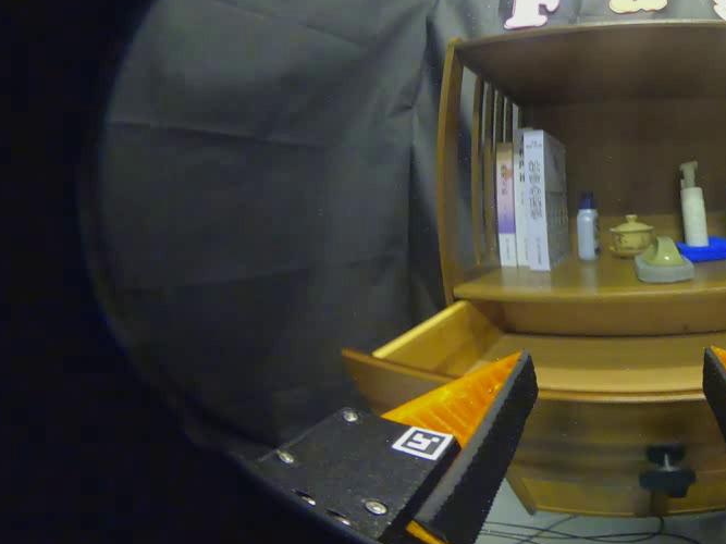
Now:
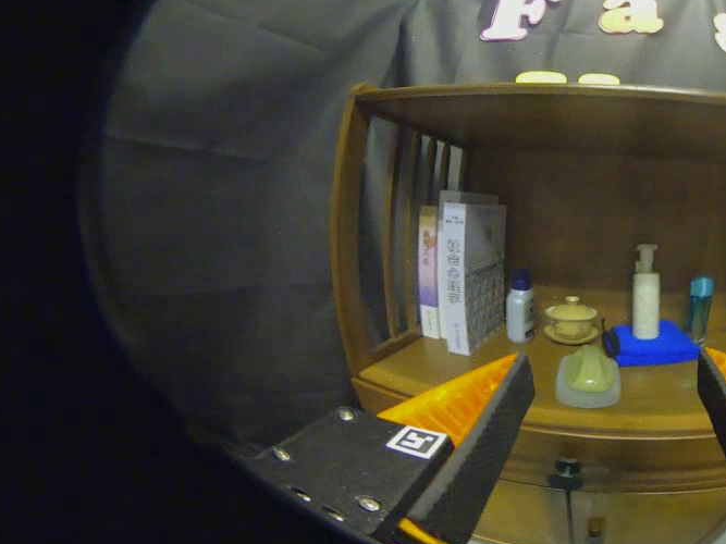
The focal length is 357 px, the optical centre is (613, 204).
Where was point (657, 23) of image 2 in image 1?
[662, 1]
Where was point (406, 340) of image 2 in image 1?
[487, 267]
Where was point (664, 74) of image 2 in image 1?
hidden
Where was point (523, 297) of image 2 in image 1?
[590, 215]
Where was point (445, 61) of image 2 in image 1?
hidden
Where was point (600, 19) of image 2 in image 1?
[610, 1]
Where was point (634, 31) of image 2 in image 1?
[641, 9]
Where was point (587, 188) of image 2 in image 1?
[629, 129]
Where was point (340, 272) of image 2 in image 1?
[444, 180]
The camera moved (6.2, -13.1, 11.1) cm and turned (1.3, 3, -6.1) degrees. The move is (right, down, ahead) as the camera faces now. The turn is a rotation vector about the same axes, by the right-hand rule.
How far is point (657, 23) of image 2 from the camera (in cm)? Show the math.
Same point in image 1: (662, 1)
Lens distortion: too large to triangulate
Depth by eye: about 105.8 cm
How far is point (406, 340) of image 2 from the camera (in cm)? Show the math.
Same point in image 1: (487, 267)
Lens distortion: too large to triangulate
Depth by eye: about 42.8 cm
